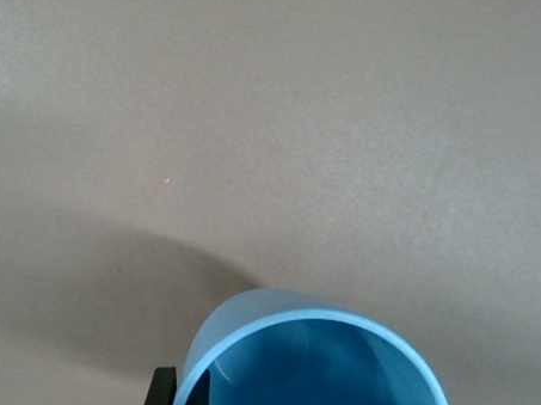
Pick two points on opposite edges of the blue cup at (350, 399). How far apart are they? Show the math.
Real span ≈ 7.5 cm
Opposite edges: (177, 394), (448, 403)
Span in pixels = √((448 - 177)² + (403 - 394)²) = 271 px
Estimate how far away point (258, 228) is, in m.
0.23
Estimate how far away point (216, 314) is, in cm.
17.6
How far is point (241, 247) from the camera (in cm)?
22.6
